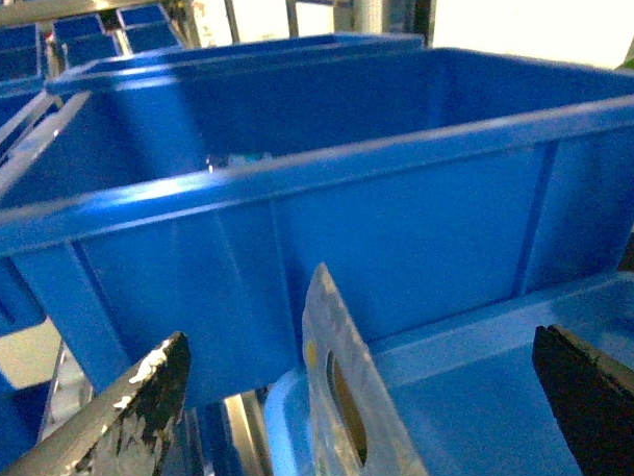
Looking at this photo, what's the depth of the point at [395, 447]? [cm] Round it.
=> Somewhere near 11 centimeters.
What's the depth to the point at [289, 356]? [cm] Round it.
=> About 29 centimeters.
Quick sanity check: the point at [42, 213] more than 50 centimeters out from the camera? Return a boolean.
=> false
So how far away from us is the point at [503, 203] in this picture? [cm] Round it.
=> It's about 29 centimeters away.
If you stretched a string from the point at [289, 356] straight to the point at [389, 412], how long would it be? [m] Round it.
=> Estimated: 0.18 meters.
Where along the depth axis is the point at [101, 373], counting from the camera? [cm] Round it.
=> That's 25 centimeters.
